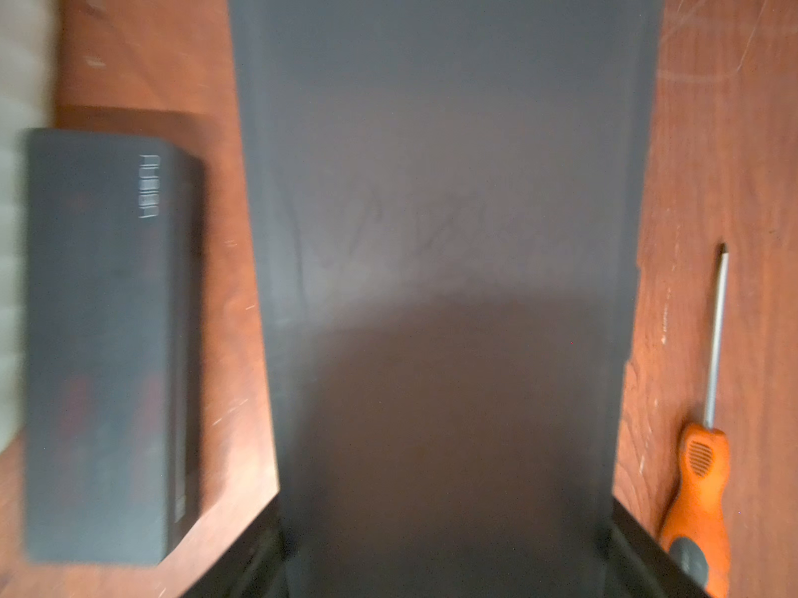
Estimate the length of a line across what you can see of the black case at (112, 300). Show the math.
True size ≈ 19.1 cm
Endpoints: (110, 562), (114, 134)
Size in pixels = √((114 - 110)² + (562 - 134)²) = 428 px
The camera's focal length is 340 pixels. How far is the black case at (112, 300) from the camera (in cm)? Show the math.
Depth = focal length × true size / size in pixels = 340 × 19.1 / 428 = 15.2 cm
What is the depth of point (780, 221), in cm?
20.1
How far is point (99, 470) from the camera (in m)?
0.163
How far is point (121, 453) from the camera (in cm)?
16.3
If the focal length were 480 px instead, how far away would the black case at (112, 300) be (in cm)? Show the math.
Depth = focal length × true size / size in pixels = 480 × 19.1 / 428 = 21.4 cm
